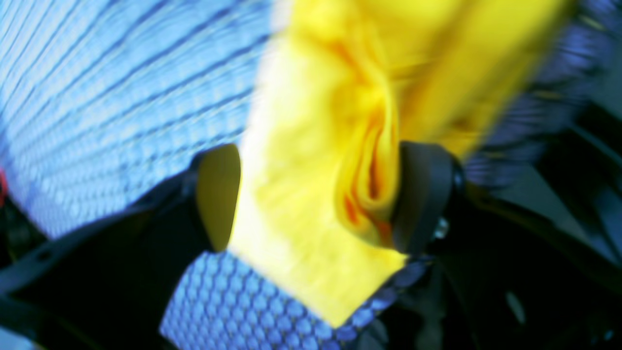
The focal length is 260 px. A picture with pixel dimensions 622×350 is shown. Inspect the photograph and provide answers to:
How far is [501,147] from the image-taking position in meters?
0.160

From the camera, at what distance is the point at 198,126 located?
0.787 feet

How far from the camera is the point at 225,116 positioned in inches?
8.75

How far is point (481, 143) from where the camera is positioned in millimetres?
160

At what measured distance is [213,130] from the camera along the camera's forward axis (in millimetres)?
234
